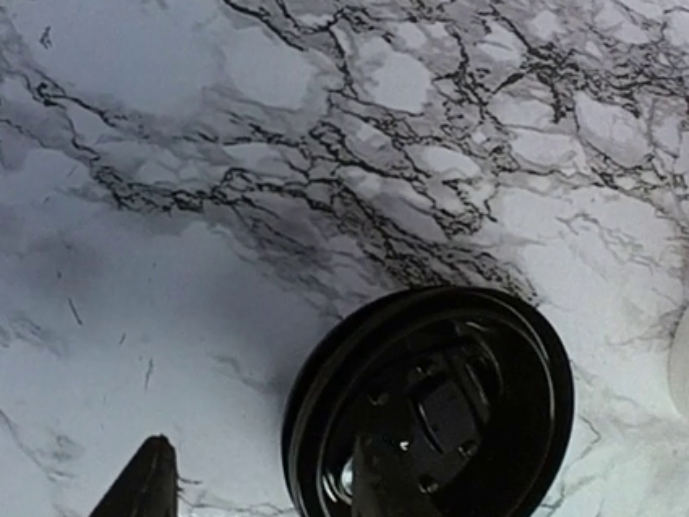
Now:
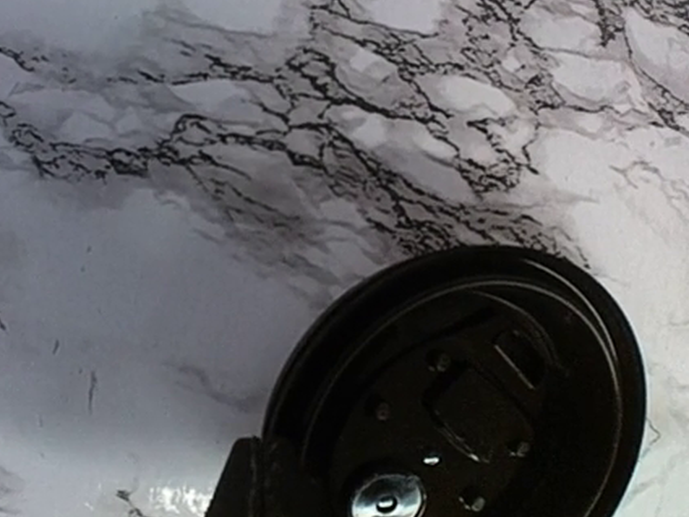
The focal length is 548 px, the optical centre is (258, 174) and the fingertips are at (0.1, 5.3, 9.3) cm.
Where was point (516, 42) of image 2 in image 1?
[484, 120]
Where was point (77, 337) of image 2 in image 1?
[140, 332]
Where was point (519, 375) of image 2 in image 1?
[479, 389]
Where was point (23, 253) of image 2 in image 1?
[101, 266]
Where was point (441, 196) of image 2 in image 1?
[420, 236]
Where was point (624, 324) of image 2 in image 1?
[560, 348]
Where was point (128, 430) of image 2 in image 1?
[175, 406]
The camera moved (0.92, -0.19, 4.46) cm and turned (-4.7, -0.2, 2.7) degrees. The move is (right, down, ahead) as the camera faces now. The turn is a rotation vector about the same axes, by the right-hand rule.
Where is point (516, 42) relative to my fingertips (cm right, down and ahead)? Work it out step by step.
Same point in image 1: (484, 120)
Lens distortion: too large to triangulate
Depth by eye ≈ 13.2 cm
Right of the camera ≈ 6.9 cm
Down from the camera ≈ -3.5 cm
Offset = (right, down, depth) − fingertips = (6.9, -3.5, 13.2) − (0.1, 5.3, 9.3) = (6.8, -8.8, 3.9) cm
Between the fingers? no
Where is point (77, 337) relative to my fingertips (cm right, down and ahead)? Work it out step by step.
Same point in image 1: (140, 332)
Lens distortion: too large to triangulate
Depth by eye ≈ 12.2 cm
Right of the camera ≈ -4.3 cm
Down from the camera ≈ 3.9 cm
Offset = (right, down, depth) − fingertips = (-4.3, 3.9, 12.2) − (0.1, 5.3, 9.3) = (-4.4, -1.4, 2.9) cm
Between the fingers? no
